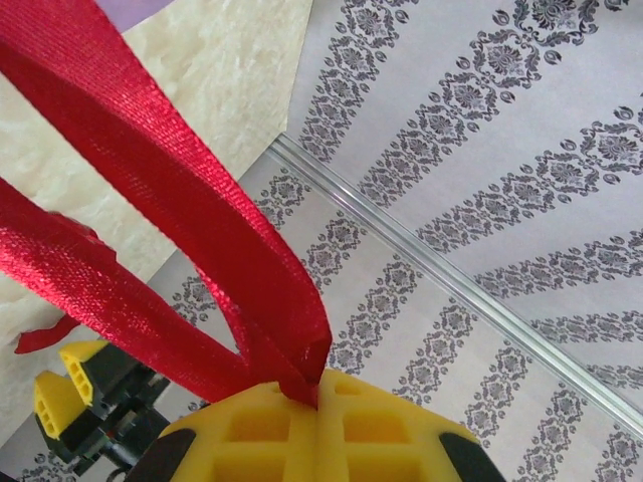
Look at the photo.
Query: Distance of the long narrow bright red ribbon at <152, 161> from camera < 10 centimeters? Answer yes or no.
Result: Yes.
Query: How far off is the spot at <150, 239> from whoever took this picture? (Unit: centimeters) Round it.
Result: Roughly 50 centimeters.
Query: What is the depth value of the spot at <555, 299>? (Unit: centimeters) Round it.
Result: Roughly 63 centimeters.
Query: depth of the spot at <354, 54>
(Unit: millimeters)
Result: Roughly 468 millimeters.
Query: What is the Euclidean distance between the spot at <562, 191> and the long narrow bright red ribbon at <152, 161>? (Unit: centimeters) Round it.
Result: Roughly 49 centimeters.
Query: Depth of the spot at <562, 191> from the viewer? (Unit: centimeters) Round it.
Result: Roughly 45 centimeters.
